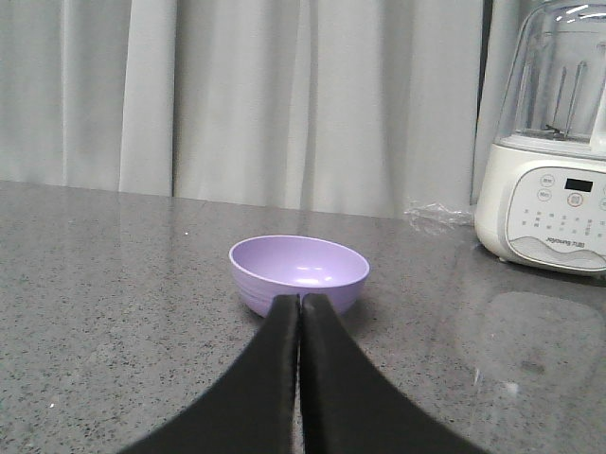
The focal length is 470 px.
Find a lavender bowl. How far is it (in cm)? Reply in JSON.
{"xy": [272, 265], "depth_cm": 49.3}
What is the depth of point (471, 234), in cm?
82.7
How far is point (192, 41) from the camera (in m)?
0.824
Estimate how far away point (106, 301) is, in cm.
44.9
